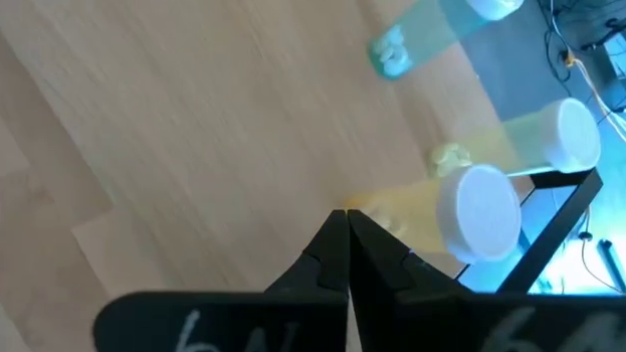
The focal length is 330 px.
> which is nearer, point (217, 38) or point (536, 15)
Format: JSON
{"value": "point (217, 38)"}
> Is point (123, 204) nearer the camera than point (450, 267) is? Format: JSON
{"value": true}
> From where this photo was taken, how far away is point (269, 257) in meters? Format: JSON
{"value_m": 0.116}
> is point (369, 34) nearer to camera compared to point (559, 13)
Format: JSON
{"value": true}
